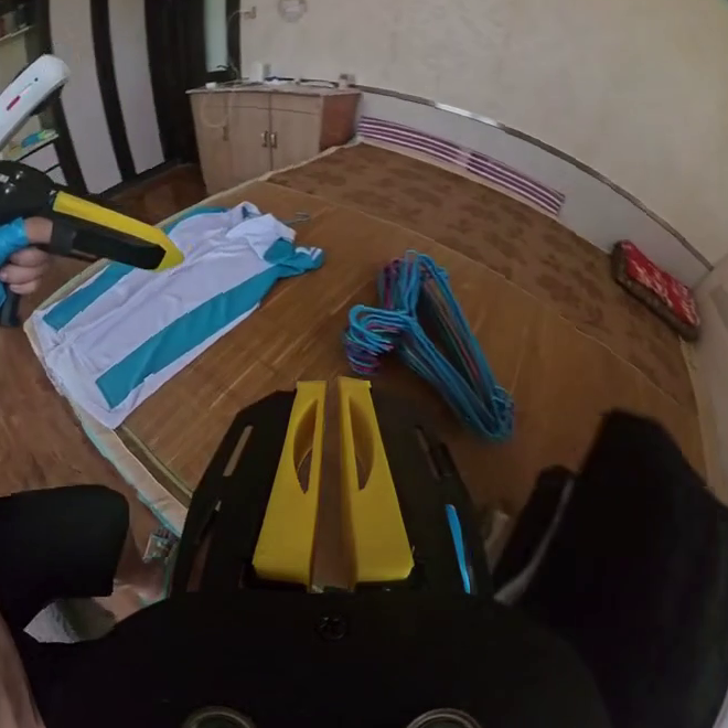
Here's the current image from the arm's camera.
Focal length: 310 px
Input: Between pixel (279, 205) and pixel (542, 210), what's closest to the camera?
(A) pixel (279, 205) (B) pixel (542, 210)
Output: (A)
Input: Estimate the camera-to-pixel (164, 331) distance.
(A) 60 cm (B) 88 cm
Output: (A)
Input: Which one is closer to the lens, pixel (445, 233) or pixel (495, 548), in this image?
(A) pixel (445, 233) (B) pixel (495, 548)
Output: (B)
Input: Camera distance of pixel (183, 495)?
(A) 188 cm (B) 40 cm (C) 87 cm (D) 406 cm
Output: (B)
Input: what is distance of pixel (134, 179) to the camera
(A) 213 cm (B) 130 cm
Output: (A)
